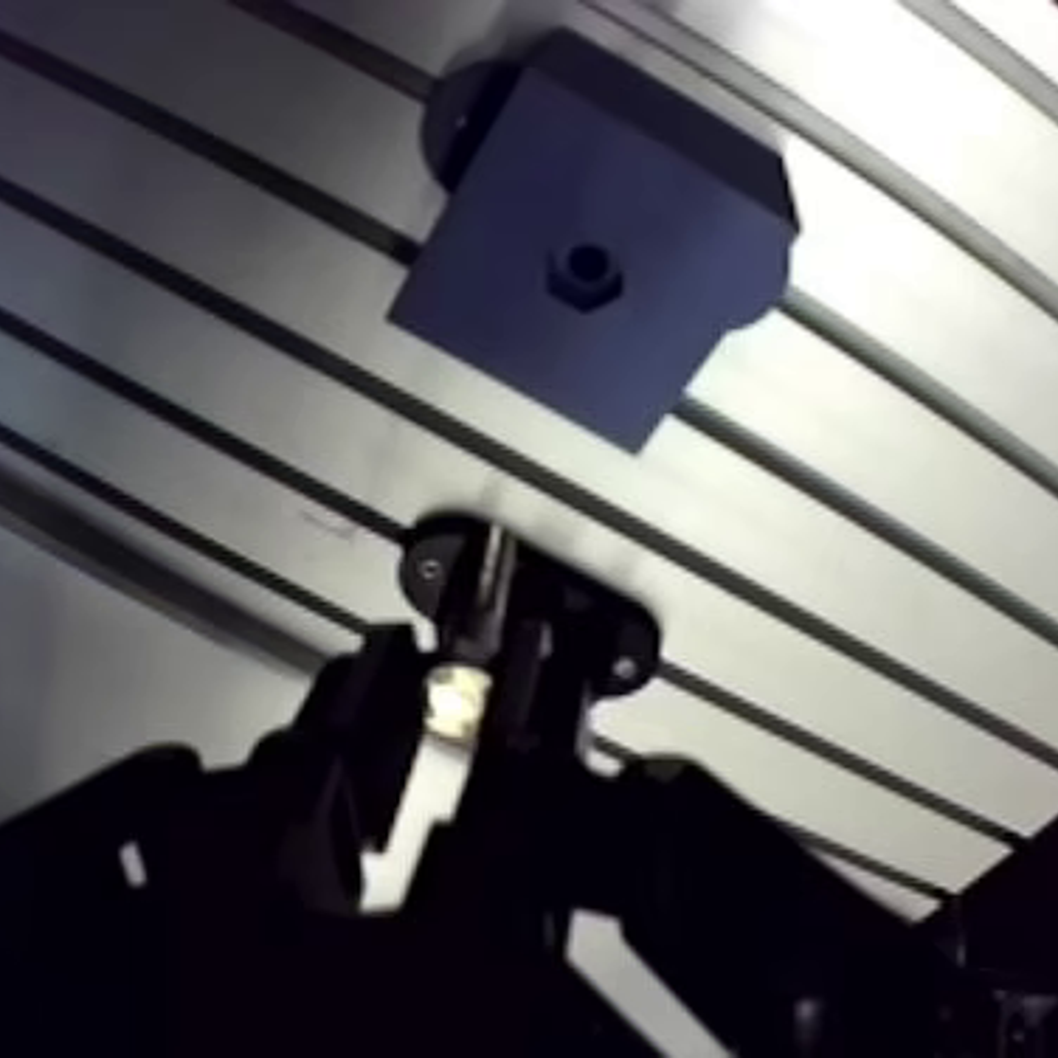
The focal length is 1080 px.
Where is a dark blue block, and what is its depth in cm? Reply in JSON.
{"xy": [614, 232], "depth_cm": 24.3}
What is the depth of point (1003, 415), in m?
0.342
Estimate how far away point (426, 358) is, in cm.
34.3
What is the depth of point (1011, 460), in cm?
36.0
